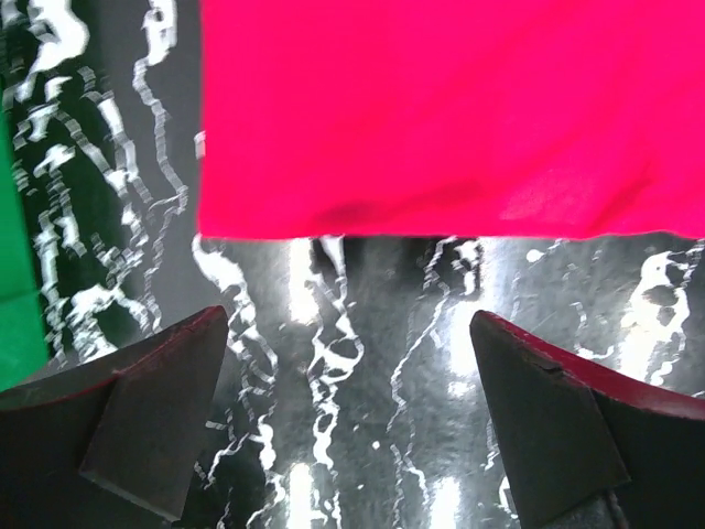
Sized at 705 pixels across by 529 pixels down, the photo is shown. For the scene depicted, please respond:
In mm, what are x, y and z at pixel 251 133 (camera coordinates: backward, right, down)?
(-205, -49, -64)

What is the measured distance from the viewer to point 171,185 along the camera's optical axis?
217 millimetres

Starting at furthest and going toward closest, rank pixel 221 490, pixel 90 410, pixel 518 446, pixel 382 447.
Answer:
pixel 221 490 → pixel 382 447 → pixel 518 446 → pixel 90 410

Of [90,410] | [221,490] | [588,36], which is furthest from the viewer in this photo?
[221,490]

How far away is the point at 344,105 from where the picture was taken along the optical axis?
196 millimetres

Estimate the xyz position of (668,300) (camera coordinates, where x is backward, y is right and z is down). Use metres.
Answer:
(-0.202, 0.149, 0.015)

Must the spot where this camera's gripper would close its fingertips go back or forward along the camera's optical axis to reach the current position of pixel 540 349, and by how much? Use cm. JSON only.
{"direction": "back", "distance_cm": 4.2}

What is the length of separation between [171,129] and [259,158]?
0.047 meters

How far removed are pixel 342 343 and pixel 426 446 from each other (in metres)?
0.075

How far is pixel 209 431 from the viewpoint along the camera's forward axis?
250 mm

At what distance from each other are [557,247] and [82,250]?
0.246m

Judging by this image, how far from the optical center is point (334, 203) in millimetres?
205

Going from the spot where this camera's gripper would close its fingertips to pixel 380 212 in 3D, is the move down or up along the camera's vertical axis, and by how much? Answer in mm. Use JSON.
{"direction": "up", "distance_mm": 46}

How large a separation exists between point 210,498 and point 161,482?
0.187 m

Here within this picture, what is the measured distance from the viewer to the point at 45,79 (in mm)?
212

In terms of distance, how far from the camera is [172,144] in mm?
212

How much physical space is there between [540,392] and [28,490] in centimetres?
9.8

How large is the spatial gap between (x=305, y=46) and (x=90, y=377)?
165mm

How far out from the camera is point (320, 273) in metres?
0.219

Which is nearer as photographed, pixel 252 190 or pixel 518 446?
pixel 518 446

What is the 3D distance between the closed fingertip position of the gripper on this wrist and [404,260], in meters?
0.073

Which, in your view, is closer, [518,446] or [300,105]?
[518,446]

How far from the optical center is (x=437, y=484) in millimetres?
241

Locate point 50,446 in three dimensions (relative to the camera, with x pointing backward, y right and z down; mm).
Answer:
(-66, -47, 28)

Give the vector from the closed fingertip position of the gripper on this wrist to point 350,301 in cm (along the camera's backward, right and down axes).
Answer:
(-7.2, 0.0, -0.3)

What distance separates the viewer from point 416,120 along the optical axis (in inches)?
7.58

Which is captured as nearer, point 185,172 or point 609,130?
point 609,130
